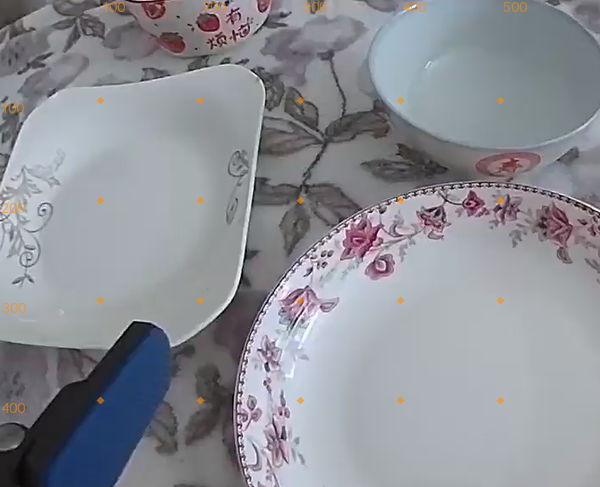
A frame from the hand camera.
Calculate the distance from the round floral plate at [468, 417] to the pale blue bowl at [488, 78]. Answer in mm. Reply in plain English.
Looks like 169 millimeters.
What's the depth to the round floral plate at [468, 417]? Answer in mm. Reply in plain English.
The camera is 187 millimeters from the round floral plate at [468, 417].
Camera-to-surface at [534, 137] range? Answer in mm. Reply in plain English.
Maybe 227 millimeters.
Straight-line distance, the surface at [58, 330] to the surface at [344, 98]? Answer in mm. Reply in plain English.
Close to 200 millimeters.
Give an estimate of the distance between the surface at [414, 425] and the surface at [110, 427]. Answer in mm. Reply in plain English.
Just about 138 millimeters.
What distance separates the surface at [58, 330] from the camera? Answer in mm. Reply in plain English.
Looks like 229 millimeters.
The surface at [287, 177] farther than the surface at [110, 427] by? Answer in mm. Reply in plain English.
184 millimeters behind.
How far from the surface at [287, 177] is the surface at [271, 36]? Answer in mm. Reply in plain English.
The distance is about 129 millimeters.
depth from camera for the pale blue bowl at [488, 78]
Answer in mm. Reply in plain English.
It's 247 millimeters away.
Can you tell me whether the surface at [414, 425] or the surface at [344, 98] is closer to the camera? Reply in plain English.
The surface at [414, 425] is nearer.
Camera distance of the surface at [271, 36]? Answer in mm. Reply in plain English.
Looks like 337 millimeters.
